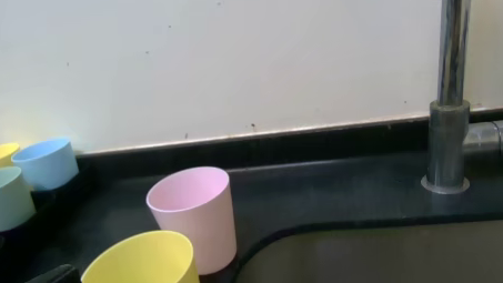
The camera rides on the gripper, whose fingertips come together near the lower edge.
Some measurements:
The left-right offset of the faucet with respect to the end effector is 19.8 centimeters to the right.
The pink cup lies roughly 26.7 centimeters from the fingertips.
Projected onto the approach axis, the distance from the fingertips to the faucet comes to 26.7 centimeters.
